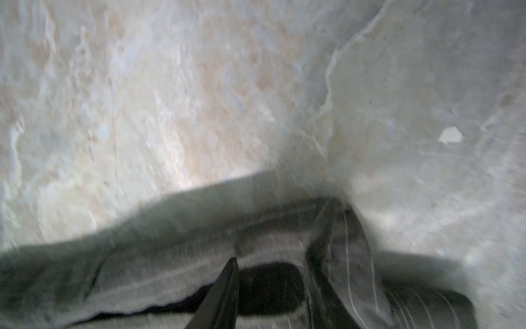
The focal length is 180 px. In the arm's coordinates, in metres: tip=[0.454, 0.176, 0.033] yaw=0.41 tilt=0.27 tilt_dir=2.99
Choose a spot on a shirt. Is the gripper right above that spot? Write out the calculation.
Shirt: at (270, 236)
Going straight down, the gripper lands at: (269, 257)
Error right in the image ≈ 0.000 m
Error up in the image ≈ 0.012 m
Image right, in the arm's axes = (cos(yaw), sin(yaw)) = (cos(0.41), sin(0.41)) = (0.917, 0.399)
Image up, in the arm's axes = (-sin(yaw), cos(yaw)) = (-0.399, 0.917)
Move = error right · image right + error up · image up = 0.000 · (0.917, 0.399) + 0.012 · (-0.399, 0.917) = (-0.005, 0.011) m
Target = tip + move = (0.454, 0.176) + (-0.005, 0.011) = (0.449, 0.187) m
Distance to move = √((-0.005)² + 0.011²) = 0.012 m
Lined up (within 0.02 m)? 0.012 < 0.02, so yes
